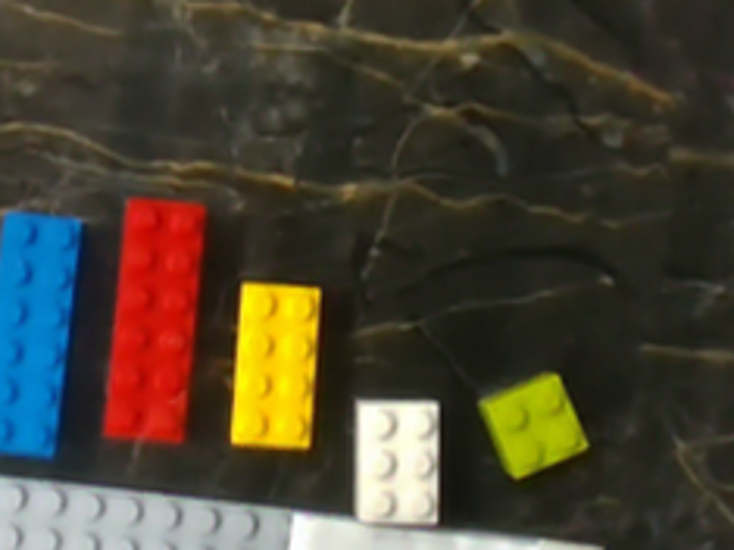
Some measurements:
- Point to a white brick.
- (x=398, y=464)
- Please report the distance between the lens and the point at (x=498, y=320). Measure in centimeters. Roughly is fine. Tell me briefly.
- The camera is 30 centimetres from the point at (x=498, y=320).
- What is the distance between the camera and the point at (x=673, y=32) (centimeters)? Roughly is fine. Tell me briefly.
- That's 30 centimetres.
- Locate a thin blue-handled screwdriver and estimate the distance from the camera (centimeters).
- I can't find the thin blue-handled screwdriver in this picture.
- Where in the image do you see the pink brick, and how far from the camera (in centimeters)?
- I can't tell, because I don't see any pink brick.
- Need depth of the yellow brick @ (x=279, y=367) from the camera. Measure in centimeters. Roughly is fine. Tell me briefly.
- Roughly 29 centimetres from the viewpoint.
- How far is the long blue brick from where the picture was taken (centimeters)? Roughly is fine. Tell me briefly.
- The camera is 28 centimetres from the long blue brick.
